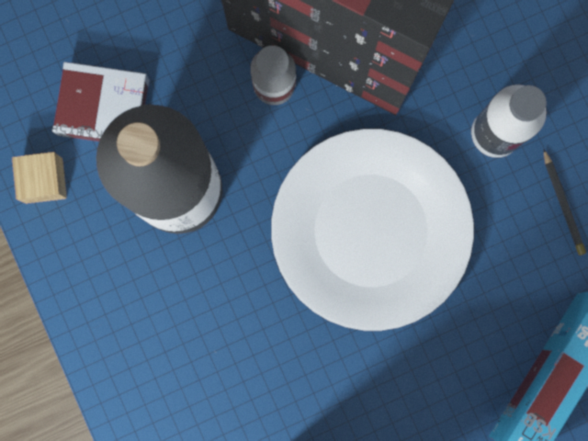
Estimate how far from the lens the pencil at [564, 205] is. Give it in centimeters. Roughly is fine.
Estimated at 116 centimeters.
So is the box at [96, 99] further from the camera than 200 centimeters, would you say? Yes or no?
No.
The bottle at [509, 120]: less than 170 centimeters from camera? Yes or no?
Yes.
The surface at [501, 417] — depth, in centimeters? Roughly is fine.
114 centimeters or so.
Work out how far the block at [39, 177] is from the camera's viewpoint. Give it in centimeters. Roughly is fine.
It's about 112 centimeters away.
